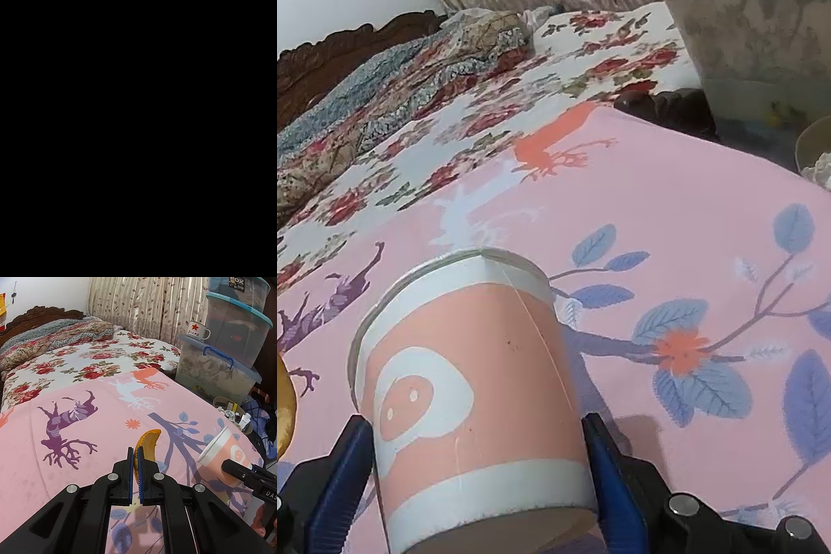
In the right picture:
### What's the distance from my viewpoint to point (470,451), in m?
0.080 m from the camera.

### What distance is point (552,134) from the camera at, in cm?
Close to 49.8 cm.

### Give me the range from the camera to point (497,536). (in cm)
The camera is 7.6 cm from point (497,536).

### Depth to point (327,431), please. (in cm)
23.4 cm or so.

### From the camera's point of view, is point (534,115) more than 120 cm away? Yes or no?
no

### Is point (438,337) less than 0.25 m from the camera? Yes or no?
yes

